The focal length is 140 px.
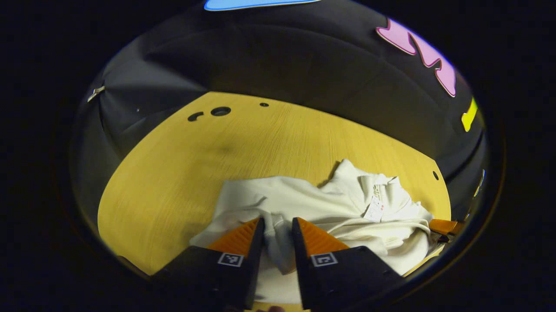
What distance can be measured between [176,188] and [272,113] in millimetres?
299

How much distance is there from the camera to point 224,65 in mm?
274

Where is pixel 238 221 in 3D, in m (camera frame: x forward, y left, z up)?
(0.144, 0.046, -0.084)

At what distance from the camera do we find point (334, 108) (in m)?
0.35

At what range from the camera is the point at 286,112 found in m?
0.36

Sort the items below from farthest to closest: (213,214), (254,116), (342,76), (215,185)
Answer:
(254,116) → (342,76) → (215,185) → (213,214)

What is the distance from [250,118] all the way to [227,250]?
0.32 m

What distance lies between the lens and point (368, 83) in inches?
8.84

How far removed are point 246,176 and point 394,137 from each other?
0.51 metres

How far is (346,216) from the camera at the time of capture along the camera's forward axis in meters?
0.17

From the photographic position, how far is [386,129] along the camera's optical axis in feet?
1.15

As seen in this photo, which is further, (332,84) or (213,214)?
(332,84)

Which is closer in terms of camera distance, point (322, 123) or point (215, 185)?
point (215, 185)

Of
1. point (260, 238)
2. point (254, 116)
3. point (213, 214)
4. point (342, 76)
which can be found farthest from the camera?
point (254, 116)

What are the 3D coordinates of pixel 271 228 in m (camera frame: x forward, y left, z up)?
(0.134, 0.007, -0.086)

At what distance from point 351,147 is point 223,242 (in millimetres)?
326

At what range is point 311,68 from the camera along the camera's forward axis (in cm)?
24.3

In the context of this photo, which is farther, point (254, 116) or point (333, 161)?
point (254, 116)

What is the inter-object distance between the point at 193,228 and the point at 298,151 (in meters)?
0.23

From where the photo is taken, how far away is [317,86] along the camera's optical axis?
11.64 inches

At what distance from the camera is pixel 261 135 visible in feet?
0.94

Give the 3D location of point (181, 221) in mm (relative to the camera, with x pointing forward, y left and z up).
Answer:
(142, 134, -99)
